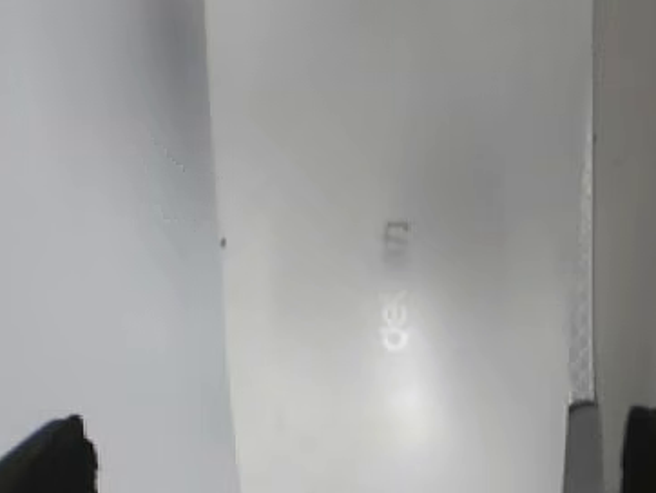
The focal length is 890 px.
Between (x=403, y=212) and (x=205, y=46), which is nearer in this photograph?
(x=403, y=212)

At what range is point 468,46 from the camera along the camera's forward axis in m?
0.147

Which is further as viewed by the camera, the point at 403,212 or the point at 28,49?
the point at 28,49

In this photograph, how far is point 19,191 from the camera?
0.191 meters

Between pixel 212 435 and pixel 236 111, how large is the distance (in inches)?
3.26

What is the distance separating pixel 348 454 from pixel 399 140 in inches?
2.39

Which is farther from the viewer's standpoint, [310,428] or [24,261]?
[24,261]

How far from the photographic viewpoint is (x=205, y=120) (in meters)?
0.183

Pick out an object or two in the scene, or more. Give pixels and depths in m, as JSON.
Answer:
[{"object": "eraser", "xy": [406, 229], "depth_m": 0.155}]

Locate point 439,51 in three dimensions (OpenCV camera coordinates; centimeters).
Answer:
(1.8, -3.2, 14.7)

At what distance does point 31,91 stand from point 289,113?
0.062 m

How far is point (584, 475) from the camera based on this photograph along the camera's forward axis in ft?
0.628

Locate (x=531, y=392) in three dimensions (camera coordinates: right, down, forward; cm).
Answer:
(3.7, 2.7, 16.1)

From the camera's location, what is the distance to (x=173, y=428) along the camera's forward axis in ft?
0.670

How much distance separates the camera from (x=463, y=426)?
164 millimetres

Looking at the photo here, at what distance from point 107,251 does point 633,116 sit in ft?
0.372

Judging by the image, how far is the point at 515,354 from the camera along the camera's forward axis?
0.159 meters

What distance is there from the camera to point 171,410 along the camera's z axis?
0.203m
